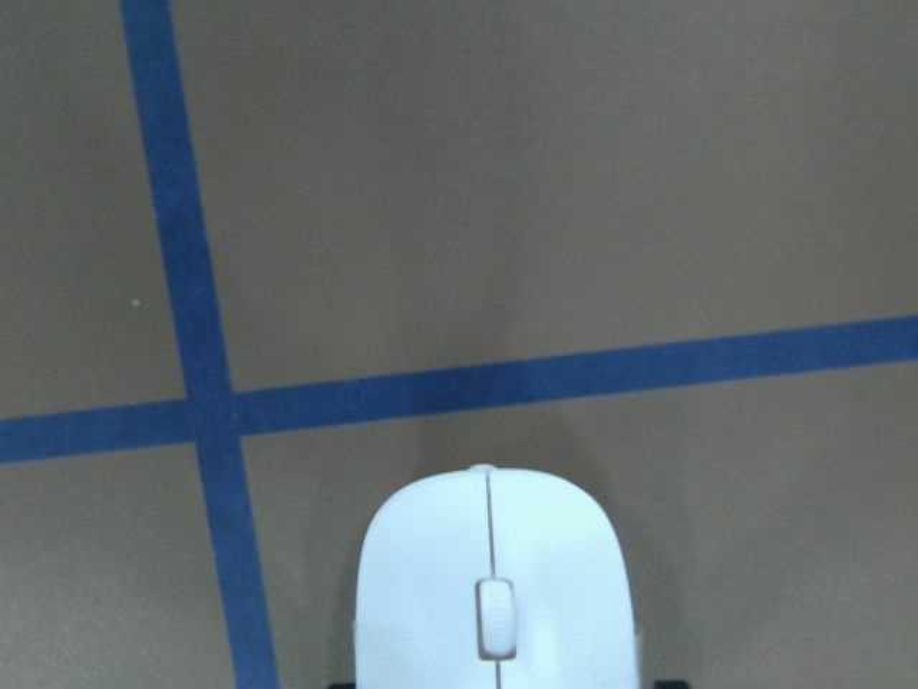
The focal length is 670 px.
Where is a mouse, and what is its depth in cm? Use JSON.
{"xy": [492, 577], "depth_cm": 13.3}
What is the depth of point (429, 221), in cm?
14.1
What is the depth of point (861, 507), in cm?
15.1
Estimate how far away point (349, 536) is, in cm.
15.1
